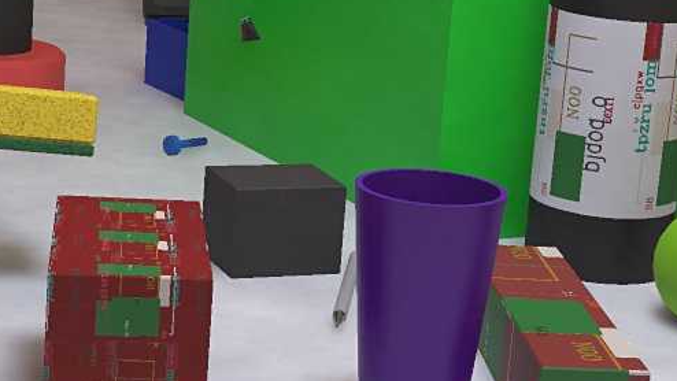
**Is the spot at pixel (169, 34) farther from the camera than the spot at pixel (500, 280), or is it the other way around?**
My answer is the spot at pixel (169, 34).

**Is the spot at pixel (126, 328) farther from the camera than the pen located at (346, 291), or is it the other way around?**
My answer is the pen located at (346, 291).

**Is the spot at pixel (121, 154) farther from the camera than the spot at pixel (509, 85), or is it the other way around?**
My answer is the spot at pixel (121, 154).

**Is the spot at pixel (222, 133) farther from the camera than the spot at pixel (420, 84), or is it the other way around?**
My answer is the spot at pixel (222, 133).

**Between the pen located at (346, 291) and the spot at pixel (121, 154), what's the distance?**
My estimate is 35.2 cm.

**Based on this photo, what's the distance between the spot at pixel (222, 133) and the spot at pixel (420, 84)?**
Around 29.3 cm, point to point.

